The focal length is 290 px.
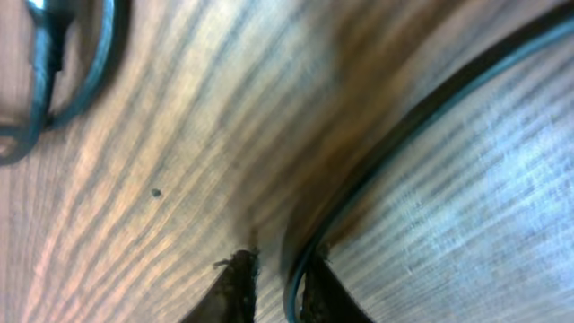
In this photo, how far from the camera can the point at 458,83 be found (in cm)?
6.3

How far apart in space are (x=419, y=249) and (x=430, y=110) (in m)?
0.043

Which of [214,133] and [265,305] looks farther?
[265,305]

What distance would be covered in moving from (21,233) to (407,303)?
169mm

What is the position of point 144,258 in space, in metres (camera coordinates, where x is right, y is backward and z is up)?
(-0.058, -0.120, -0.041)

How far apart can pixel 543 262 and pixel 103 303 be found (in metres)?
0.181

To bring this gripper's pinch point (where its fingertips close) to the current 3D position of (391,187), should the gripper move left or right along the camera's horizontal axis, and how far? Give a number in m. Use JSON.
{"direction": "right", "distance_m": 0.029}

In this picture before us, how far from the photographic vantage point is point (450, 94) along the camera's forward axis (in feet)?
0.212

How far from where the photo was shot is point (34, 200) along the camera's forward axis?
0.394 ft

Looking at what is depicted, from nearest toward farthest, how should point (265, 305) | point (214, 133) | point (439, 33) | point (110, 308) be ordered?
point (439, 33) < point (214, 133) < point (265, 305) < point (110, 308)

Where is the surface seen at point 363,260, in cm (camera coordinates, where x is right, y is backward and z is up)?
(2.5, -9.3, -3.2)

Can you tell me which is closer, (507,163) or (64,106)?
(507,163)

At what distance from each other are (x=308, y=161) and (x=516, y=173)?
0.165 feet

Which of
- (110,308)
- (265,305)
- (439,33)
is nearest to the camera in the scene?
(439,33)

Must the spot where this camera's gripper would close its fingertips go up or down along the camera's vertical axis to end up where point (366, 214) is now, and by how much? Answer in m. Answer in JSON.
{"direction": "up", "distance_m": 0.019}

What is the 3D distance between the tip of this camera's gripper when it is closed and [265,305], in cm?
3.2

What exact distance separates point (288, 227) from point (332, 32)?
0.192 ft

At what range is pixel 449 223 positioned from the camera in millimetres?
79

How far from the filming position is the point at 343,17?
0.063 meters

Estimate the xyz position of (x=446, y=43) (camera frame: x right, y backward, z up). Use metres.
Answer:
(0.034, -0.061, 0.024)

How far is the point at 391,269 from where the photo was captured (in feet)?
0.301

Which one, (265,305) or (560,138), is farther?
(265,305)

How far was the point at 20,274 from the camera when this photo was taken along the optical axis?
0.152 meters

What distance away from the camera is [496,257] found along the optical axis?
0.081 meters

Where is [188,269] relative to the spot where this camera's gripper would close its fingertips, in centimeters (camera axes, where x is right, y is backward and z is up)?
(-3.8, -2.2, -0.9)

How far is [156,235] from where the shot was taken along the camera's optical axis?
0.365 ft

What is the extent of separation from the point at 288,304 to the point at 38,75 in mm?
111
